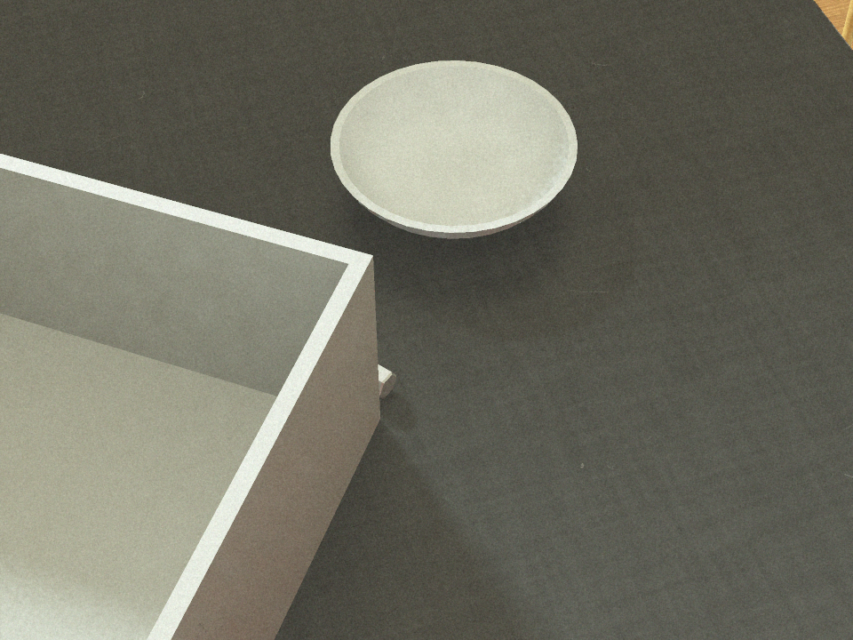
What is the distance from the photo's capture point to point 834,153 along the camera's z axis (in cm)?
56.4

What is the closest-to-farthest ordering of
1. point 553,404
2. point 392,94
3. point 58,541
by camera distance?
point 58,541 < point 553,404 < point 392,94

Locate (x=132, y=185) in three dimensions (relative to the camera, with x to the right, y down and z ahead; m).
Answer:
(-0.103, -0.047, 0.555)

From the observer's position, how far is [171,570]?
0.452 m

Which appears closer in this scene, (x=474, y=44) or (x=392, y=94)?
(x=392, y=94)

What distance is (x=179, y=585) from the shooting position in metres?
0.366

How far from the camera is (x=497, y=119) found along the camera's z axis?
1.854ft

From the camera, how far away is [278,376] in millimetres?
483

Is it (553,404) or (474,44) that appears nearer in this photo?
(553,404)

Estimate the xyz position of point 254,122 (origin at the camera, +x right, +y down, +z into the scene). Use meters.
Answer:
(-0.063, -0.072, 0.575)

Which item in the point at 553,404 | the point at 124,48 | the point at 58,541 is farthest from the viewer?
the point at 124,48

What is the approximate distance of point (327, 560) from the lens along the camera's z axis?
1.499ft

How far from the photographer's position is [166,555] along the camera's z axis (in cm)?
45.5

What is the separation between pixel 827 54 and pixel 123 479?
31.1 cm

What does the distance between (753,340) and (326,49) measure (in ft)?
0.664

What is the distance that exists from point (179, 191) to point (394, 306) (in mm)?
93

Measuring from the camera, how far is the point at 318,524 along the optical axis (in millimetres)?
453

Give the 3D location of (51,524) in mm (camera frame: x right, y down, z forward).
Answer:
(-110, 60, 462)

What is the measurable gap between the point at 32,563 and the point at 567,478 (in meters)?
0.158

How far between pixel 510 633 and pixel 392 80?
0.698ft

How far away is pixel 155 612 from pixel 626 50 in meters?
0.286

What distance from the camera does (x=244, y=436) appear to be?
48.2 centimetres
